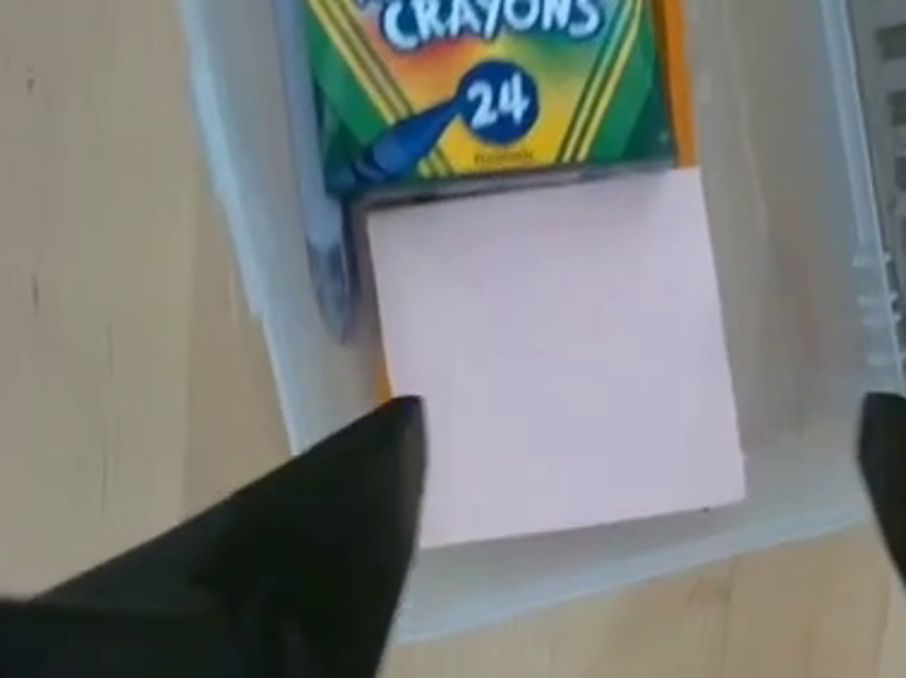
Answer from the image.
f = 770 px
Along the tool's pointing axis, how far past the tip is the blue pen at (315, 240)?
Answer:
Roughly 7.5 centimeters.
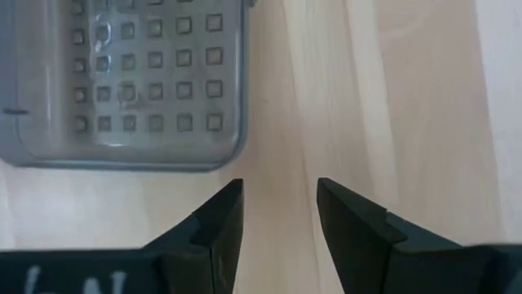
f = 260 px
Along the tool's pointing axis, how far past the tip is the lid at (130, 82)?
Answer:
Roughly 5.7 centimeters.
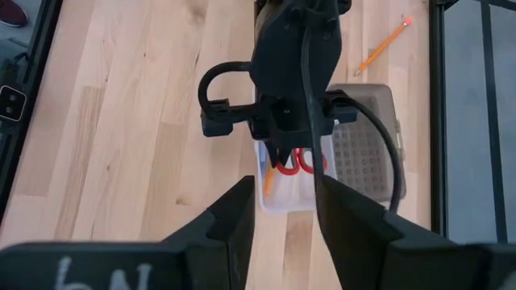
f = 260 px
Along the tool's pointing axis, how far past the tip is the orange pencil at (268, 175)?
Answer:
Roughly 30.6 centimeters.
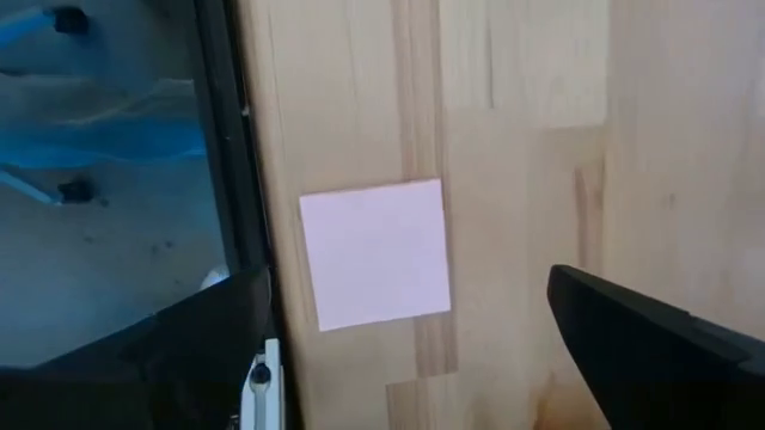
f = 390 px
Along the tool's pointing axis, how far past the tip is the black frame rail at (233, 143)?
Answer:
Roughly 9.6 centimeters.
